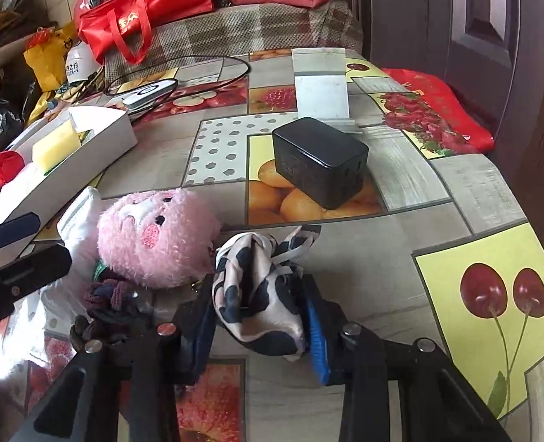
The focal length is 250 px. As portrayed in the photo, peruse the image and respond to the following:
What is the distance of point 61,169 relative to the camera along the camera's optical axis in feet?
0.580

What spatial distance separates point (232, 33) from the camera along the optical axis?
50.9 centimetres

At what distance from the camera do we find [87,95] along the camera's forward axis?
601mm

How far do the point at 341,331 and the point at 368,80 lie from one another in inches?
14.31

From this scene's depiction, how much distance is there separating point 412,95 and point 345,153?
22.3 centimetres

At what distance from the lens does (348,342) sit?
73 millimetres

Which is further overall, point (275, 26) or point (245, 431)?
point (275, 26)

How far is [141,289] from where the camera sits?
0.387 feet

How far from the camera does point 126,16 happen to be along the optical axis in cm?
41.9

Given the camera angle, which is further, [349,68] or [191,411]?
[349,68]

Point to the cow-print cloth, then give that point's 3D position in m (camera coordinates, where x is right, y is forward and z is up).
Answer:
(258,290), at (-0.005, 0.095, -0.027)

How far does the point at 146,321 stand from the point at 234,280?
0.059 meters

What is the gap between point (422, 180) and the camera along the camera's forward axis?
17.4cm

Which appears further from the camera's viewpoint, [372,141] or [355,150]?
[372,141]

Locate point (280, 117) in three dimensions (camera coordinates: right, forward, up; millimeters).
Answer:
(10, 266, 115)

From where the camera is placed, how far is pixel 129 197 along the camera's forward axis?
0.136m

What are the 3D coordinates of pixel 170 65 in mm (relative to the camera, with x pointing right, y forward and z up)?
(-271, 559, 424)

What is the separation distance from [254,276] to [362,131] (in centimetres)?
19.7
